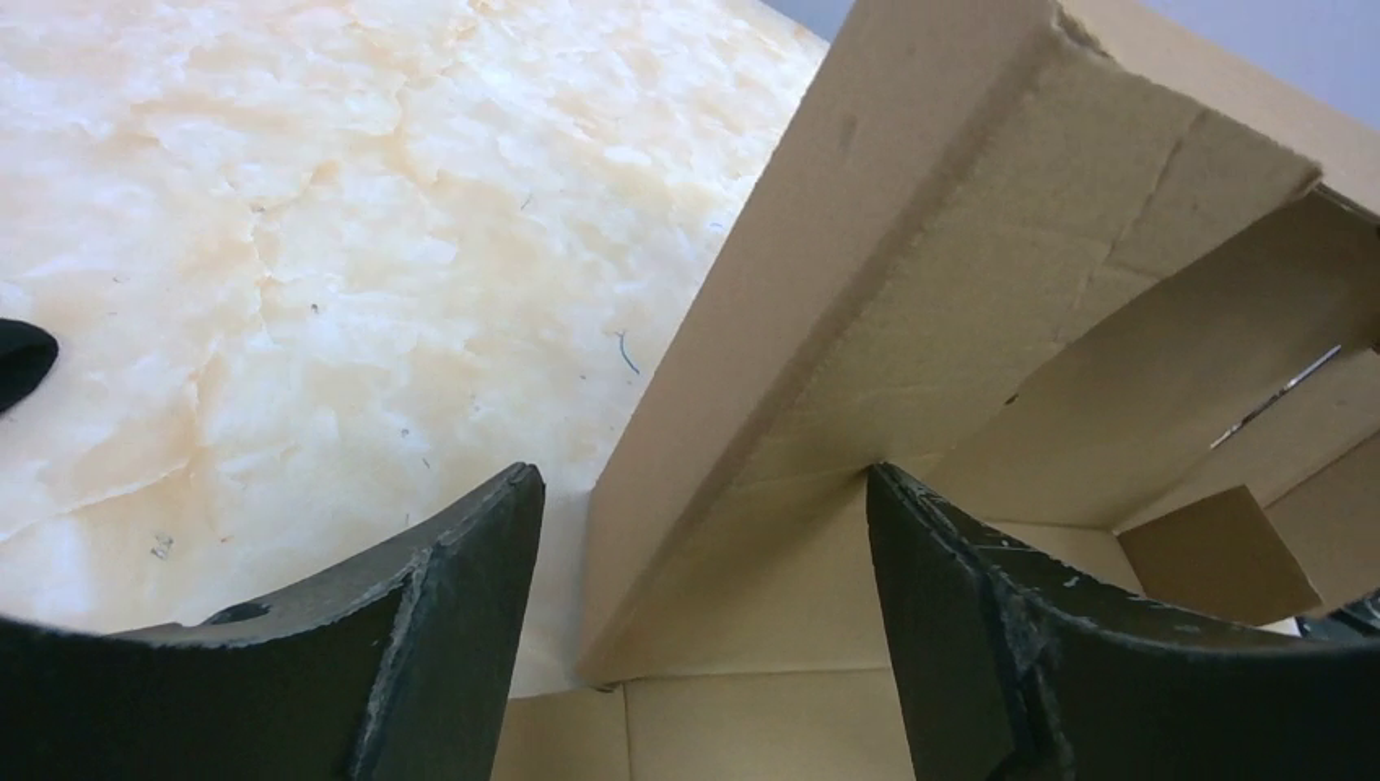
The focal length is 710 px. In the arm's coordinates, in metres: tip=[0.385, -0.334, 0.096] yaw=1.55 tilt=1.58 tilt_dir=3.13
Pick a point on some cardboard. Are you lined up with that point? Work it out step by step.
Cardboard: pixel (1047, 235)
Going straight down, the gripper lands at: (701, 481)
Offset right in the picture ≈ 0.023 m
Offset up in the picture ≈ -0.003 m
Picture right, in the arm's axes = (cos(yaw), sin(yaw)) = (cos(1.55), sin(1.55)) = (0.021, 1.000)
Picture up, in the arm's axes = (-sin(yaw), cos(yaw)) = (-1.000, 0.021)
Move = offset right × picture right + offset up × picture up = 0.023 × (0.021, 1.000) + (-0.003) × (-1.000, 0.021) = (0.003, 0.023) m
Target = tip + move = (0.385, -0.334) + (0.003, 0.023) = (0.388, -0.311) m
Length of the move = √(0.003² + 0.023²) = 0.023 m
Lined up (within 0.02 m)? 0.023 ≥ 0.02, so no
